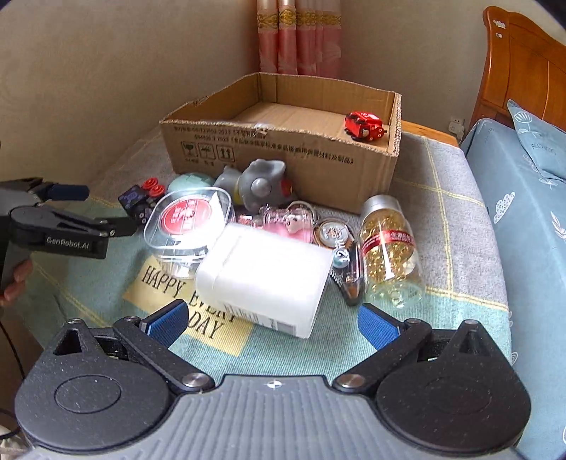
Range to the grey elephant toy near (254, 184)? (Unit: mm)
I'd say 223 millimetres.
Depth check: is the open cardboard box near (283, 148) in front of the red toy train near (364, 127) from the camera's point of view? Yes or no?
yes
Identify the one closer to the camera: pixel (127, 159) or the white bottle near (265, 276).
The white bottle near (265, 276) is closest.
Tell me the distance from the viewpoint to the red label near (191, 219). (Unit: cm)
Around 20.7 centimetres.
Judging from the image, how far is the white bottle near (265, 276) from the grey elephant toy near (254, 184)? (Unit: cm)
It's about 9.2 centimetres.
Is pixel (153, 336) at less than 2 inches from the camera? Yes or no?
no
